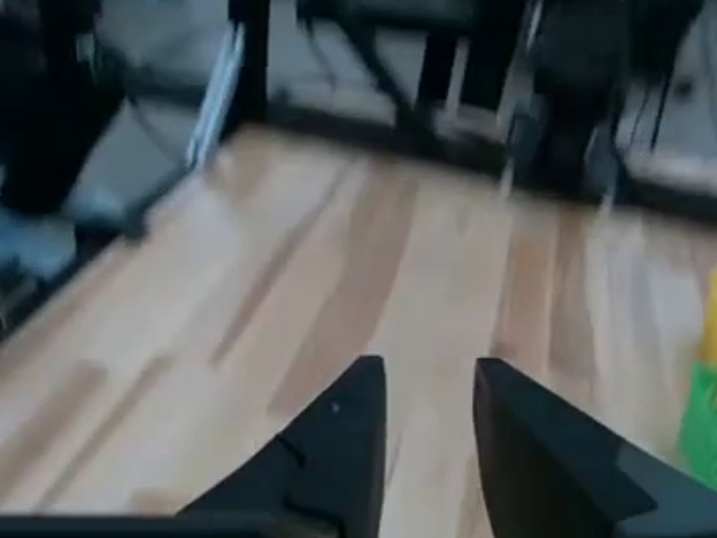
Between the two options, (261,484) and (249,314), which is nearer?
(261,484)

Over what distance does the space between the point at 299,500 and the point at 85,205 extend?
58.6 centimetres

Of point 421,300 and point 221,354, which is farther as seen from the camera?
point 421,300

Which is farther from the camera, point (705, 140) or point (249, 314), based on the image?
point (705, 140)

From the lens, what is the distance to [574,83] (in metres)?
0.646

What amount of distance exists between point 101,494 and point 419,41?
95.4 cm

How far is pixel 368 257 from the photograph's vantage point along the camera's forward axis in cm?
57.9

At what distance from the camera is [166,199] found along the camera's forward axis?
623mm

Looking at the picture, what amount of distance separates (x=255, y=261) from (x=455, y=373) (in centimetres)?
19.5

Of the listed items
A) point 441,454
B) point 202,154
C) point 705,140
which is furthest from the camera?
point 705,140

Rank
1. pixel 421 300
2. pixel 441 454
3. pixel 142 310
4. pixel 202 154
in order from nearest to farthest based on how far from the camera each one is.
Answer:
pixel 441 454 < pixel 142 310 < pixel 421 300 < pixel 202 154

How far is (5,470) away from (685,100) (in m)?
3.897

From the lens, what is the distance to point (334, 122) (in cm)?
77.7

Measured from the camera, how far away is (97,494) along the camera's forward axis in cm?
36.1

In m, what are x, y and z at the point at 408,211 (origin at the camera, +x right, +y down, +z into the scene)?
(0.050, -0.057, 0.654)

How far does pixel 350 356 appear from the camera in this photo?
1.554 ft

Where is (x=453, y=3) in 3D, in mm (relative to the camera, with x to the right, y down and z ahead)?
(163, -453, 1122)

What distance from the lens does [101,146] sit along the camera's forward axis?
2.306 ft

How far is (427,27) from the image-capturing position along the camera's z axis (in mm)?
1115

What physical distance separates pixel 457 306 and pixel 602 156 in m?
0.293

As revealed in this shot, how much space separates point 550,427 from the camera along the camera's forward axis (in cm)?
7.8

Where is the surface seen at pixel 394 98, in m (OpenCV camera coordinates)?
(0.040, -0.186, 0.718)

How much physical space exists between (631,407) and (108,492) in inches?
13.63
